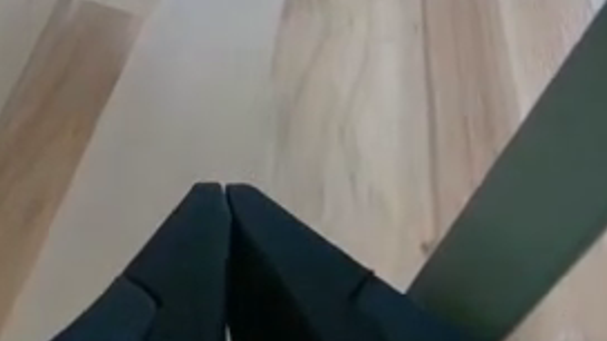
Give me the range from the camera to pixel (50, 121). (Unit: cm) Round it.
20 cm

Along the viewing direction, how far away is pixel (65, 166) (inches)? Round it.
8 in

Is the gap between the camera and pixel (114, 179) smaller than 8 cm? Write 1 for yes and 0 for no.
0

